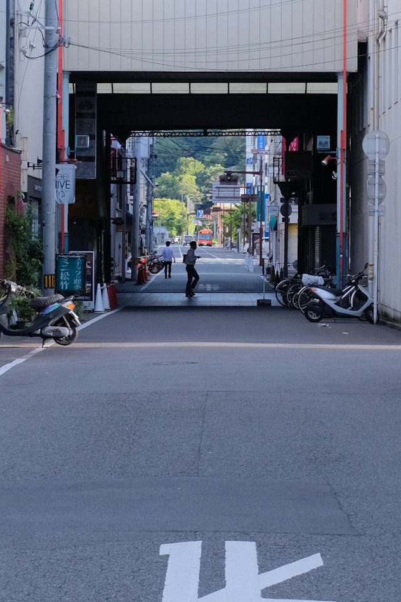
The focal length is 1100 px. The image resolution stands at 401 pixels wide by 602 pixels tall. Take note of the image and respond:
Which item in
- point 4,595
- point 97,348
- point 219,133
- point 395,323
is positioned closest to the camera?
point 4,595

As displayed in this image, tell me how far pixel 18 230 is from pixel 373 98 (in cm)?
1141

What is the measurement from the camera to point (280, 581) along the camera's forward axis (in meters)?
5.76

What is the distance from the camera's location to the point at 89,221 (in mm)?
45698

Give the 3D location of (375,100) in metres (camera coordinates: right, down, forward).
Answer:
(5.16, -5.93, 32.24)

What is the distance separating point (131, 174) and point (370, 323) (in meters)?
31.6

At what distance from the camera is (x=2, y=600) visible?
5.49m

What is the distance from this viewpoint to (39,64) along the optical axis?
33725 millimetres

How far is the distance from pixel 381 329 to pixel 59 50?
48.1ft

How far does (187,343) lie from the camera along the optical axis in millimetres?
20420

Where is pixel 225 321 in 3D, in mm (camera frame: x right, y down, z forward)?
(638, 505, 28047)

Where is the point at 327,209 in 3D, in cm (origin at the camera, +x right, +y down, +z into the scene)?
(529, -383, 4585)

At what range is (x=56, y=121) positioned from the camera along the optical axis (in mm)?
27332

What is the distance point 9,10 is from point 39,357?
1404 centimetres

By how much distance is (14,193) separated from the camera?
95.3 feet

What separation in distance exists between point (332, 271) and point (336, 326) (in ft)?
40.6

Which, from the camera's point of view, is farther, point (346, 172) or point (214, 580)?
point (346, 172)

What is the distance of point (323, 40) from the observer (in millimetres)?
33570

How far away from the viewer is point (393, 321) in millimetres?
27597

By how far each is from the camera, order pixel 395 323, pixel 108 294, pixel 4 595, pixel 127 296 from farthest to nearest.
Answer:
pixel 127 296, pixel 108 294, pixel 395 323, pixel 4 595

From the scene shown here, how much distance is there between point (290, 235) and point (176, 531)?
7015 cm

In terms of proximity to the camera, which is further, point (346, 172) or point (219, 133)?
point (219, 133)

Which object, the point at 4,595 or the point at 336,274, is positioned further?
the point at 336,274
